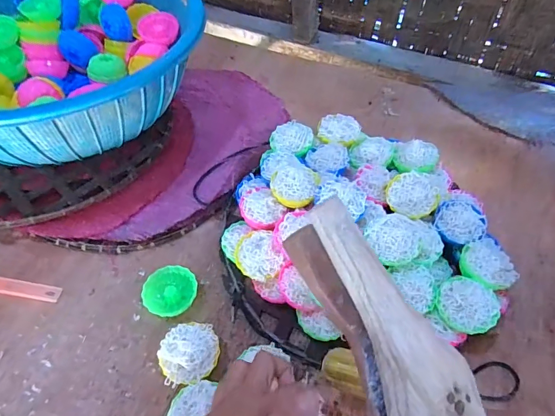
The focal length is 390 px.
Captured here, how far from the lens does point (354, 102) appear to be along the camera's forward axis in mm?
695

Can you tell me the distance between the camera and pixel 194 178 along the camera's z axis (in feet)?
1.786

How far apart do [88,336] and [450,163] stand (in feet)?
1.847

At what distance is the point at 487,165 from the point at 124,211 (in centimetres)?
54.7

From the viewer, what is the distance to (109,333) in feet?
1.465

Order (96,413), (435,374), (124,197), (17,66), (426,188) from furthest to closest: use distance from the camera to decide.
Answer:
(17,66), (124,197), (426,188), (96,413), (435,374)

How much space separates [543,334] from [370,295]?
355 mm

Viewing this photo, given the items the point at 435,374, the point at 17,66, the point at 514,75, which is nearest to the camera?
the point at 435,374

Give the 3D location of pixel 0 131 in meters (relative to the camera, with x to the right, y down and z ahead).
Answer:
(-0.282, -0.079, 0.400)

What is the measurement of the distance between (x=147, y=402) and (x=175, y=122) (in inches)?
16.10

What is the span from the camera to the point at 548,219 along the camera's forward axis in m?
0.550

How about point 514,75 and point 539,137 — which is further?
point 514,75

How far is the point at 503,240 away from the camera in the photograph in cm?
53.3

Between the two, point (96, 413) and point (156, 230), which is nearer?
point (96, 413)

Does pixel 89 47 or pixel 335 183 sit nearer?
pixel 335 183

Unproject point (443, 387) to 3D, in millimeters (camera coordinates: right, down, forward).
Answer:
(101, 109, 234)

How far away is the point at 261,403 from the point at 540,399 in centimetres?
31.4

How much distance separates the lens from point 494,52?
0.768 m

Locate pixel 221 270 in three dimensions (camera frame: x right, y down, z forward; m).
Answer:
(-0.071, 0.078, 0.490)

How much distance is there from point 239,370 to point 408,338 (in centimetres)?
17.6

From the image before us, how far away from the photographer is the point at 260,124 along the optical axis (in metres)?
0.623

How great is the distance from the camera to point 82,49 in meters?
0.607

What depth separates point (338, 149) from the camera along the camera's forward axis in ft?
1.764
